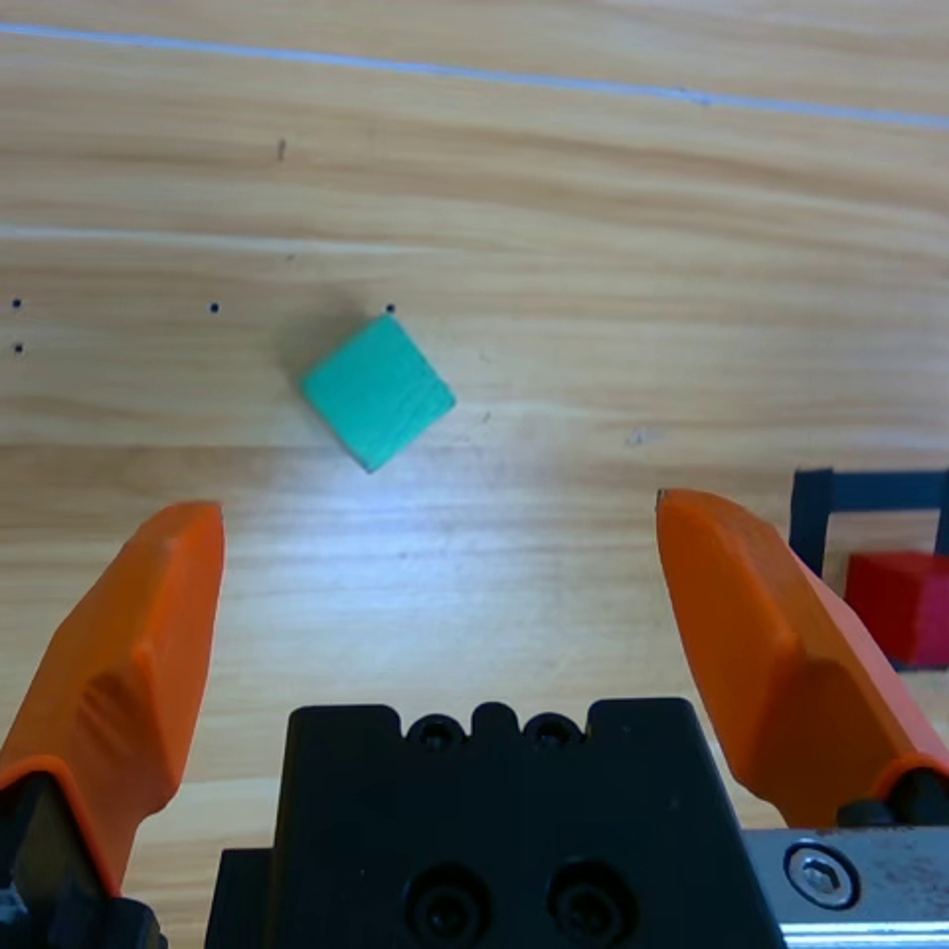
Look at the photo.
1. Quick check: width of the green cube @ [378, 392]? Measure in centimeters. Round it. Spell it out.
four centimetres
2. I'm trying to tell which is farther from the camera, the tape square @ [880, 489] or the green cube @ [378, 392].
the tape square
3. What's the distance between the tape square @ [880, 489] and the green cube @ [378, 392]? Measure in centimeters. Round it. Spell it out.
twenty-five centimetres
